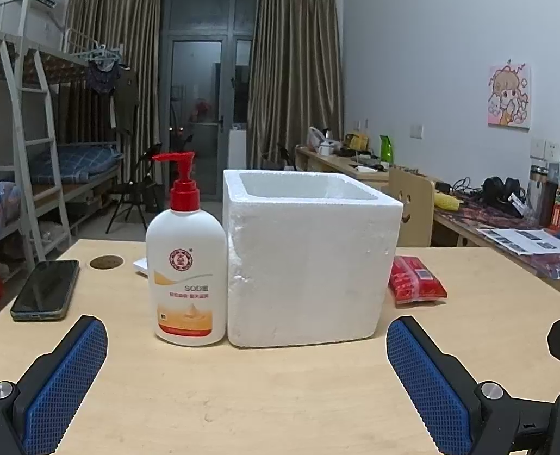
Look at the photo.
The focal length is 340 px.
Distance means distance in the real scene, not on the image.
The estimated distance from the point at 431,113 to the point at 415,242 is 124.3 cm.
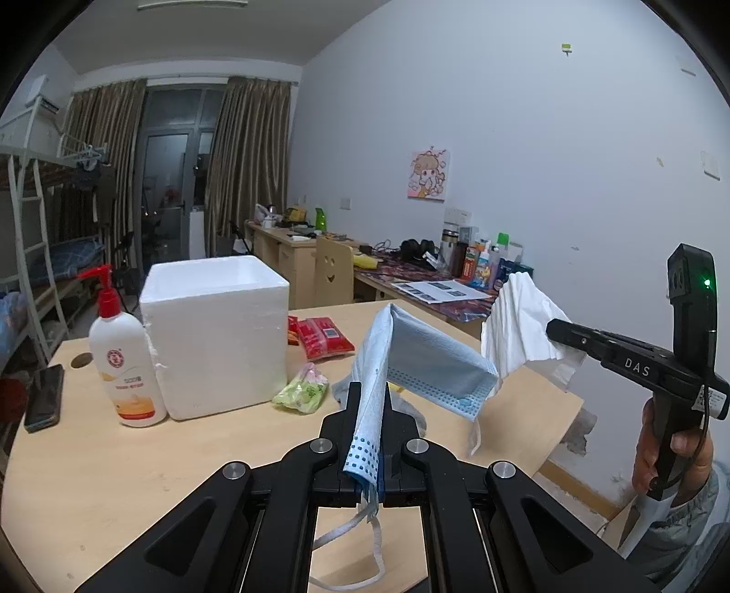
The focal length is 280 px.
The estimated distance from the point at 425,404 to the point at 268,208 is 332.3 cm.
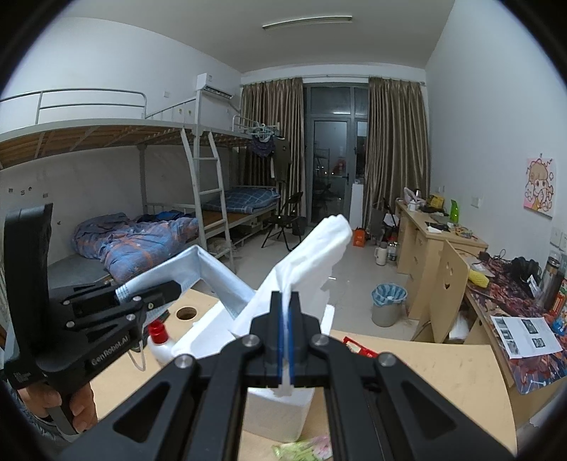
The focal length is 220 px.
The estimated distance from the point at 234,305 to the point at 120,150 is 260.3 cm.
